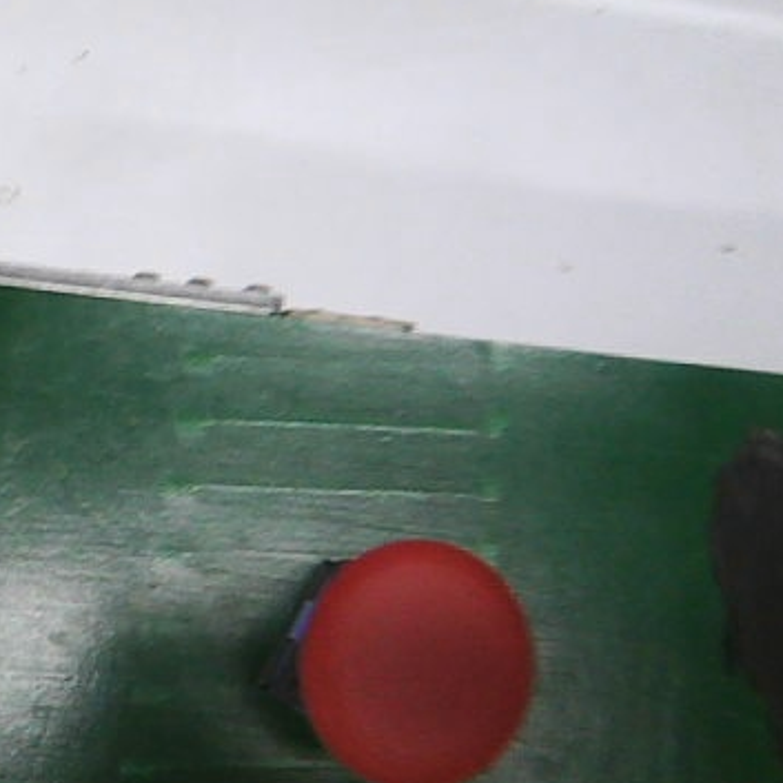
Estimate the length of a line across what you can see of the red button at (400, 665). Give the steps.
Physical size ≈ 3.8 cm
Edge pixels: (300, 665), (533, 665)
Size in the image = 533 - 300 = 233 px
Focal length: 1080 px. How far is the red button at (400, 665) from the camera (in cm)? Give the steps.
Depth = focal length × physical size / size in the image = 1080 × 3.8 / 233 = 17.6 cm
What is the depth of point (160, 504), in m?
0.247
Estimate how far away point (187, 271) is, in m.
0.333
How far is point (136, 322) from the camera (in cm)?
25.8
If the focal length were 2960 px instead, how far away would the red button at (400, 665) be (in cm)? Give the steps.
Depth = focal length × physical size / size in the image = 2960 × 3.8 / 233 = 48.3 cm
